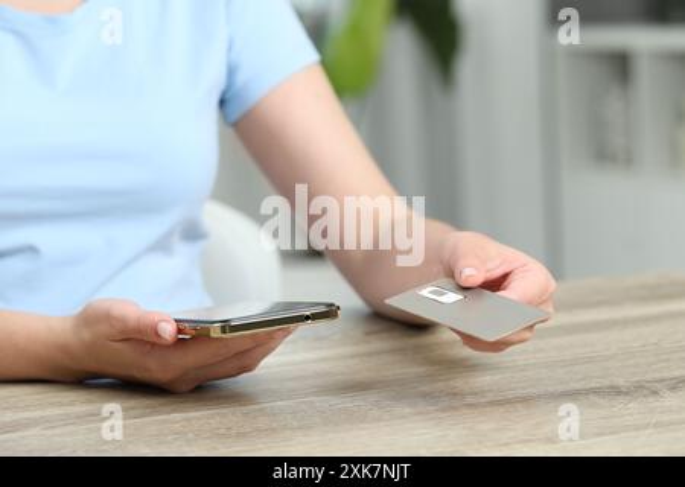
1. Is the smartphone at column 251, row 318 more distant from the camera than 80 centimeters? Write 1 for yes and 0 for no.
1
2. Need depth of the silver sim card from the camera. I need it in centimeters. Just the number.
126
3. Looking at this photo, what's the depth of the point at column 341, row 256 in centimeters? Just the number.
156
